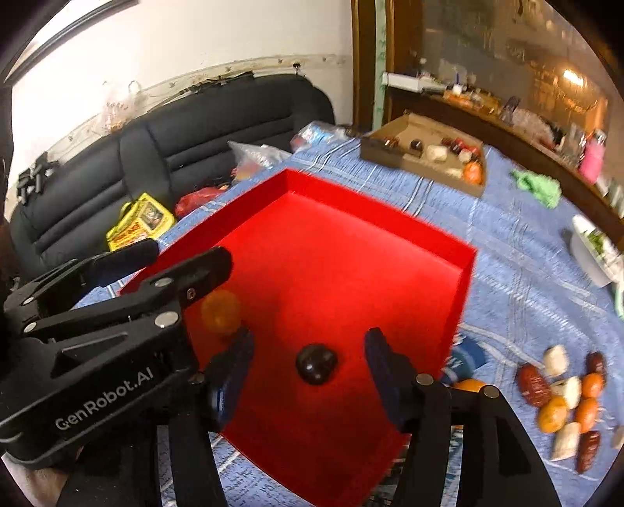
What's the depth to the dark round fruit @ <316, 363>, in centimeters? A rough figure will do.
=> Approximately 14 cm.
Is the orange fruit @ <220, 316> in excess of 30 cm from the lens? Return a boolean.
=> false
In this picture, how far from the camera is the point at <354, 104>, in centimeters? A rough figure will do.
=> Roughly 113 cm.
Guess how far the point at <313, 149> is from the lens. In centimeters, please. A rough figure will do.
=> Roughly 36 cm from the viewpoint.
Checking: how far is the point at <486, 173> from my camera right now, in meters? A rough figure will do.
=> That's 0.29 m.
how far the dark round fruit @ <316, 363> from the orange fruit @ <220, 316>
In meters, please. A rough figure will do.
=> 0.07 m or so.
